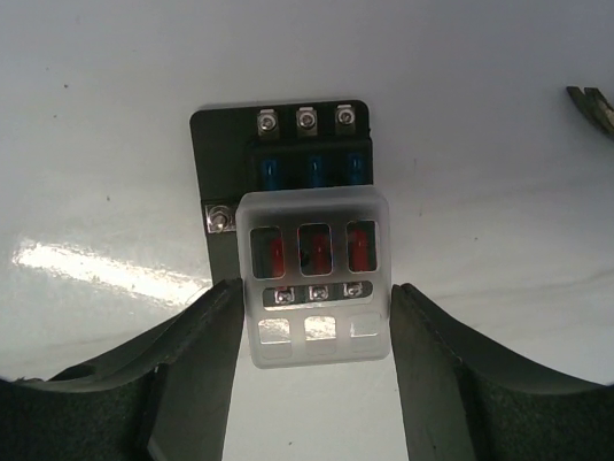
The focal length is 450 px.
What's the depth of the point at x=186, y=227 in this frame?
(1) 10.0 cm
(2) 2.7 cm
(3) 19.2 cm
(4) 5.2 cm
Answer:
(3) 19.2 cm
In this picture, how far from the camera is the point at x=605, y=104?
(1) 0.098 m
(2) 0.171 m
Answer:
(2) 0.171 m
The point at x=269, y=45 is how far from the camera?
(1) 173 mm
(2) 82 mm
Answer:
(1) 173 mm
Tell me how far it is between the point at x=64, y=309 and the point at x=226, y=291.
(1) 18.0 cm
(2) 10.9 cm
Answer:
(2) 10.9 cm
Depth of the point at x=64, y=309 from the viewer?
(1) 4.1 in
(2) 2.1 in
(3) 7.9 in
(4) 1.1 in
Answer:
(3) 7.9 in
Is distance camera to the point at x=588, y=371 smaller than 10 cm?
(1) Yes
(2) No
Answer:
(2) No
